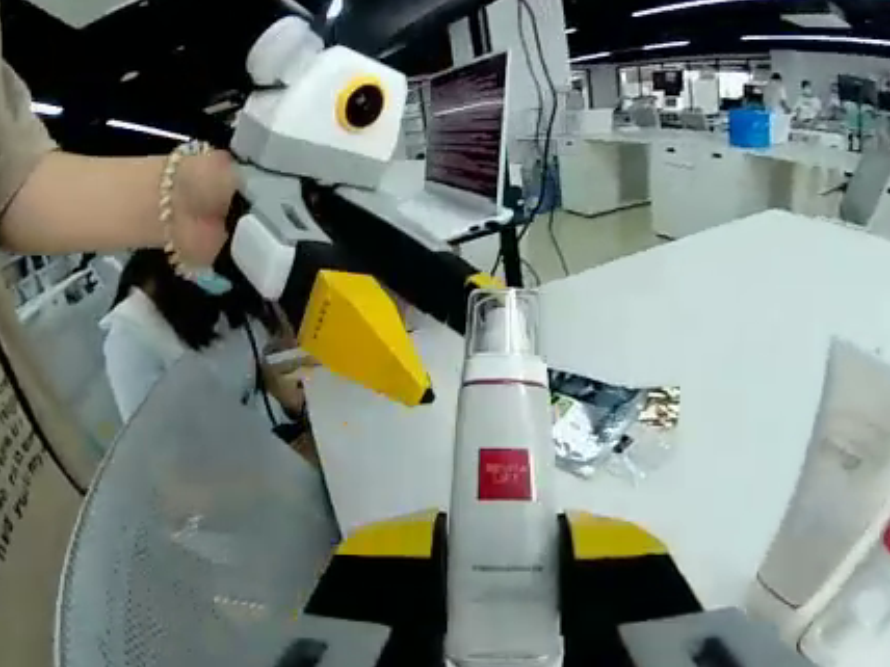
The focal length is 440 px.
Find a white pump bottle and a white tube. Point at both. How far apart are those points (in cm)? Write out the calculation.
White pump bottle: at (504, 481), depth ~ 10.2 cm
White tube: at (839, 466), depth ~ 14.1 cm
Gap across the image ~ 14.6 cm
Depth gap = 14.1 - 10.2 = 3.9 cm
Distance = sqrt(gap across the image**2 + depth gap**2) = sqrt(14.6**2 + 3.9**2) = 15.1 cm
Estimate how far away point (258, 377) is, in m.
0.72
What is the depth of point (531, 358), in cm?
12.5
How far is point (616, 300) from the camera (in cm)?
63.0
